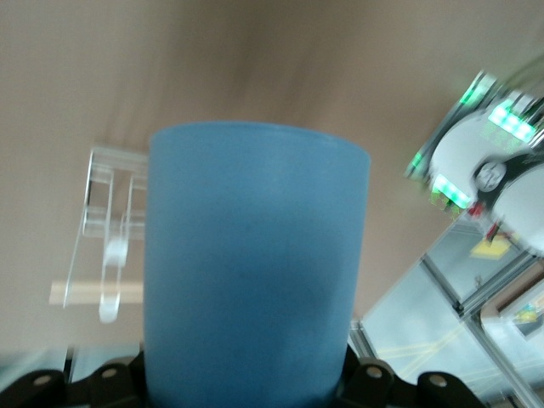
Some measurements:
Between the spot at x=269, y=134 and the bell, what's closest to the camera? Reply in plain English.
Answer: The camera can't see the bell from here.
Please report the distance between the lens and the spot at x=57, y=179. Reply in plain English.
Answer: About 42.8 centimeters from the camera.
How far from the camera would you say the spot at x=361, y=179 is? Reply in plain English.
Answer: Around 10.3 centimeters.
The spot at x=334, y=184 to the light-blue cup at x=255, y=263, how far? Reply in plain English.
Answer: Best guess: 3.1 centimeters.
